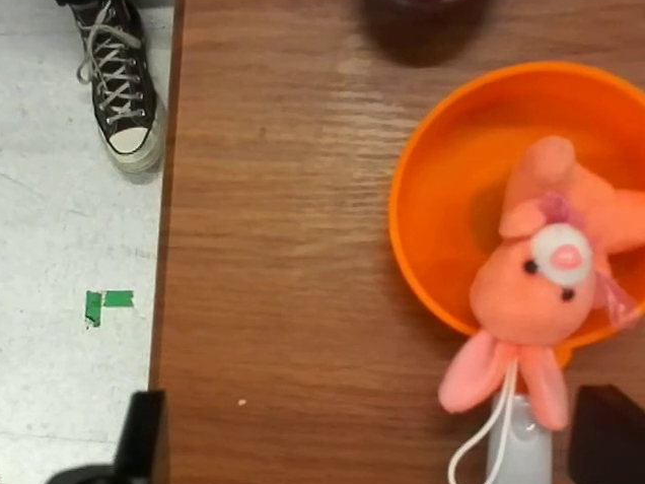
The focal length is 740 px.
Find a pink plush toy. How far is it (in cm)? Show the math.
Pixel: (575, 219)
Edge pixels: (482, 266), (635, 320)
Span in the image = sqrt((635 - 482)^2 + (320 - 266)^2) = 162 px
Actual span ≈ 4.8 cm
Depth = focal length * actual span / span in the image = 740 * 4.8 / 162 = 21.9 cm
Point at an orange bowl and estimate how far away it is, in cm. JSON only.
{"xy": [529, 102], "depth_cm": 24.7}
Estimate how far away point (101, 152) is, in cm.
109.5
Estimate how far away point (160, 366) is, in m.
0.280
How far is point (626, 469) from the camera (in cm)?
14.0
